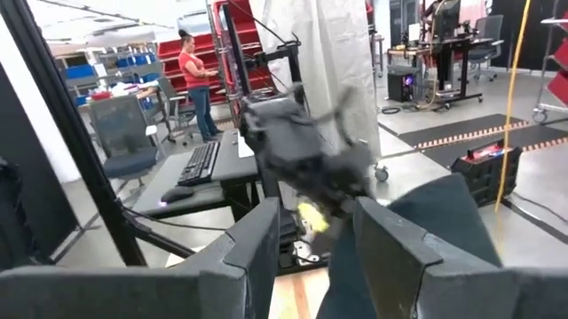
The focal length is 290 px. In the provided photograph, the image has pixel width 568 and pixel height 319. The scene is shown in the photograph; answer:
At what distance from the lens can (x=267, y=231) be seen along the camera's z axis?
77 millimetres

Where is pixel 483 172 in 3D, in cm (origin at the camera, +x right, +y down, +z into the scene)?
(147.6, 8.0, 214.5)

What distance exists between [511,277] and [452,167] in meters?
2.543

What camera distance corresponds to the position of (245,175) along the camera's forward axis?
3.510ft

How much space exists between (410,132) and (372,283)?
13.967 ft

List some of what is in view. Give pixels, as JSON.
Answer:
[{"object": "person", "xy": [192, 80]}]

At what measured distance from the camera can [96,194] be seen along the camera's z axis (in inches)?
23.73

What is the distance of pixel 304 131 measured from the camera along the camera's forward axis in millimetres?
334

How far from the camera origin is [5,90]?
226.7 cm

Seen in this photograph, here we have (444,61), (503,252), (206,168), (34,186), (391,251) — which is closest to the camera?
(391,251)

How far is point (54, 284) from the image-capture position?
3.4 cm

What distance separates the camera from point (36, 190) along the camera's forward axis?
7.810ft

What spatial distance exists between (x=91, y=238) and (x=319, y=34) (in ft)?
8.945

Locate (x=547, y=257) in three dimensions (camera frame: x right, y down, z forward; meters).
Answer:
(1.576, 0.582, 1.725)

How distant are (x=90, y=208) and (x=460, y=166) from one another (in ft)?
11.693

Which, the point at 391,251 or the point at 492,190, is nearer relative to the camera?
the point at 391,251

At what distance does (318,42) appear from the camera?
236.4 cm

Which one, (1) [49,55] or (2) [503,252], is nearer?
(1) [49,55]
